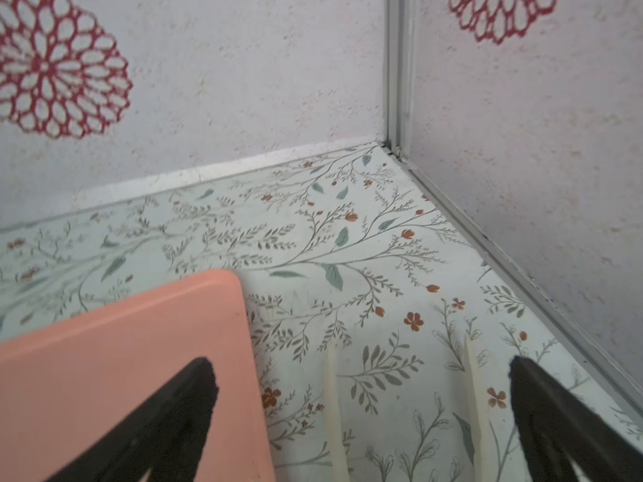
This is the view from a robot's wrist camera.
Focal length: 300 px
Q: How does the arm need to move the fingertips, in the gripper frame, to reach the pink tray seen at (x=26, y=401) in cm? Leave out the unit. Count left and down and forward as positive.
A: [+25.4, +14.2, +8.3]
